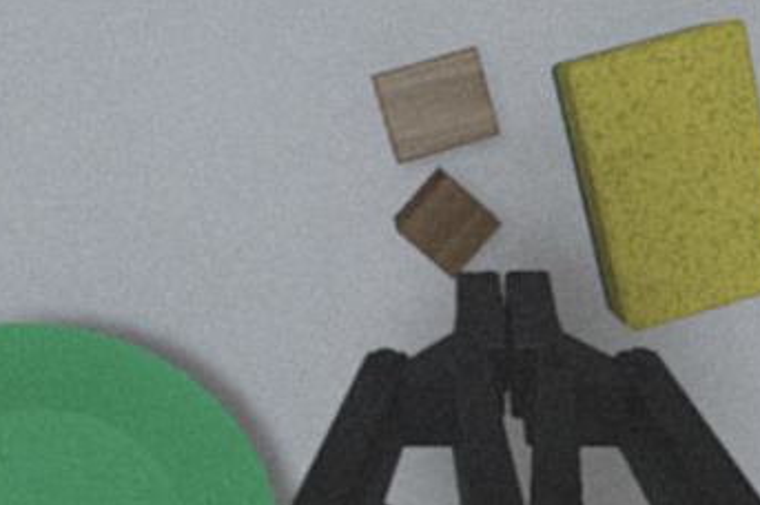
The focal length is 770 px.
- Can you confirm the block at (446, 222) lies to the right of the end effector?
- No.
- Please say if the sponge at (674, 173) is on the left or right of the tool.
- I'm going with right.
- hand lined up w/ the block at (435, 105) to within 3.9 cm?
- Yes.
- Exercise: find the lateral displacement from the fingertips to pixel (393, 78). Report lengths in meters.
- Around 0.030 m to the left.
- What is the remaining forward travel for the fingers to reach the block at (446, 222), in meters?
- 0.084 m.
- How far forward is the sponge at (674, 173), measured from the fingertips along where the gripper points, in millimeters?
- Roughly 99 mm ahead of the tips.
